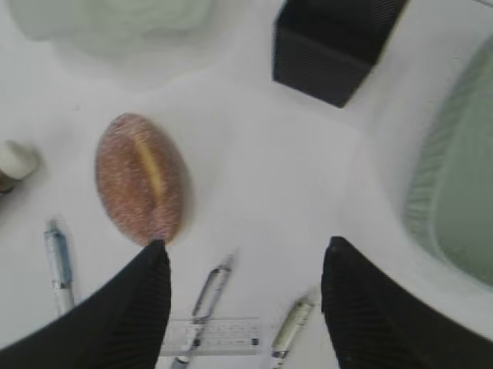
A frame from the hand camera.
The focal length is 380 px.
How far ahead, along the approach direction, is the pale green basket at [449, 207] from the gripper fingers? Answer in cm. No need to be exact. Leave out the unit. 18
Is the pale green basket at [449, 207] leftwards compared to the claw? No.
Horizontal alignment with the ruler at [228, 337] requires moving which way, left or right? left
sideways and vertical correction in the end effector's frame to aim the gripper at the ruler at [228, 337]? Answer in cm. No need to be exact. 1 left, 20 down
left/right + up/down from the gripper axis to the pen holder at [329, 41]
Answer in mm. 56 right, 48 up
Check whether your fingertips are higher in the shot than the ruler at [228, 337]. Yes.
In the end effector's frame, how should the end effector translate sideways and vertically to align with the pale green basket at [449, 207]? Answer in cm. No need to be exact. 18 right, 9 down
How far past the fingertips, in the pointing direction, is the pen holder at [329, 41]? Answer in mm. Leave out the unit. 149
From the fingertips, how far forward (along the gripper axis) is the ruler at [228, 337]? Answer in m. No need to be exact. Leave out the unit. 0.14
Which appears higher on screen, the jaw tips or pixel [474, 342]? The jaw tips.
